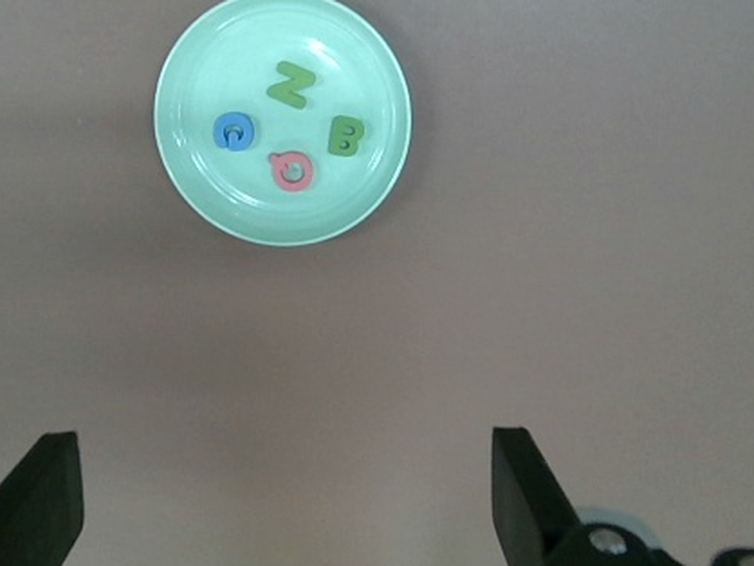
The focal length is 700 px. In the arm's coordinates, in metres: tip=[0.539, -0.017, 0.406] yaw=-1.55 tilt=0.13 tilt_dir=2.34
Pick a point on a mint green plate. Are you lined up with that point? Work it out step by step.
Mint green plate: pixel (285, 118)
Going straight down, the gripper lands at: (363, 159)
Offset right in the image ~ -0.062 m
Offset up in the image ~ 0.033 m
Image right, in the arm's axes = (cos(yaw), sin(yaw)) = (cos(-1.55), sin(-1.55)) = (0.021, -1.000)
Image up, in the arm's axes = (-sin(yaw), cos(yaw)) = (1.000, 0.021)
Move = offset right * image right + offset up * image up = -0.062 * (0.021, -1.000) + 0.033 * (1.000, 0.021) = (0.032, 0.063) m
Target = tip + move = (0.539, -0.017) + (0.032, 0.063) = (0.571, 0.046) m
Distance to move = sqrt(0.032**2 + 0.063**2) = 0.071 m
Lined up (within 0.02 m)? 0.071 >= 0.02, so no
